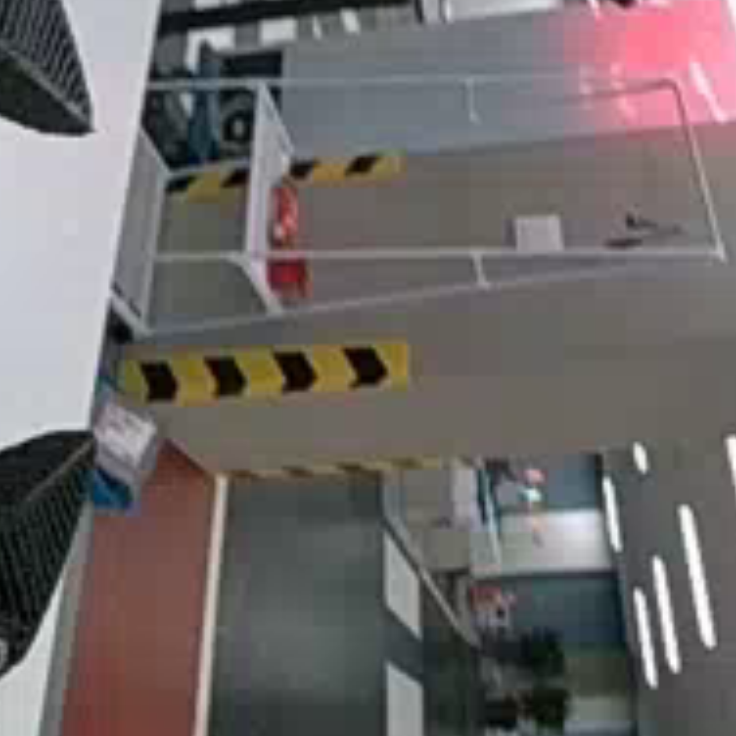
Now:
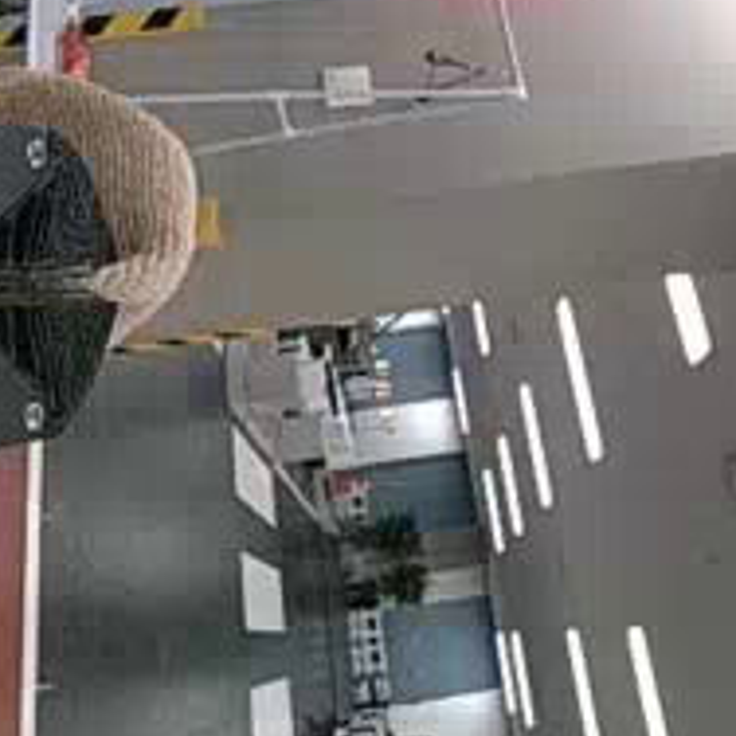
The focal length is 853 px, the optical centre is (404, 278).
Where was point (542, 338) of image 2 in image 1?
[707, 463]
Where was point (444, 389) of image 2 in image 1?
[594, 500]
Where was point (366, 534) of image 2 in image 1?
[507, 649]
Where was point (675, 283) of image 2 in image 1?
out of view
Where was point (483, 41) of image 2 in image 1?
[677, 198]
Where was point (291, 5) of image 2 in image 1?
[485, 154]
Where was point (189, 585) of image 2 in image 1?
[340, 698]
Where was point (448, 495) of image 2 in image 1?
[595, 614]
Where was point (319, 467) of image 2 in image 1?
[464, 576]
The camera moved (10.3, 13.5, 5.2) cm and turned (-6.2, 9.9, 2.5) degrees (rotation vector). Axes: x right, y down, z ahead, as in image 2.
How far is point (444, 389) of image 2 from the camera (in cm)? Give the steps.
Same point in image 1: (594, 500)
Lens distortion: small
Corrected for the turn = (594, 500) rotated by (6.2, -9.9, -2.5) degrees = (448, 395)
Disparity in y = 395 - 389 = 6 px, too small to triangulate
Estimated depth ≈ 1461.4 cm
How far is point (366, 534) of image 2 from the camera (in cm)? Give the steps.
Same point in image 1: (507, 649)
Lens distortion: small
Corrected for the turn = (507, 649) rotated by (6.2, -9.9, -2.5) degrees = (371, 540)
Disparity in y = 540 - 534 = 6 px, too small to triangulate
Estimated depth ≈ 1440.3 cm
